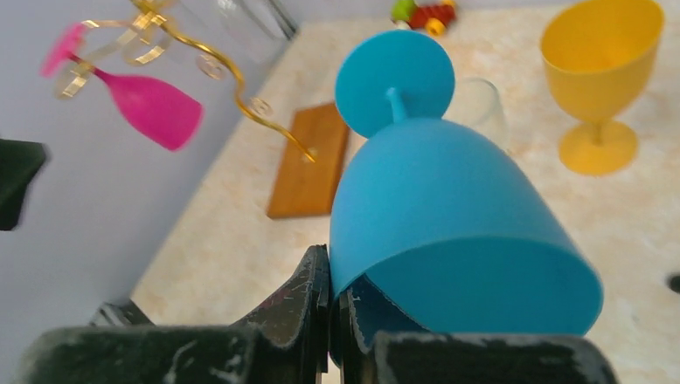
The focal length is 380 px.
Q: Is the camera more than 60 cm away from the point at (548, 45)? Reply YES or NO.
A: NO
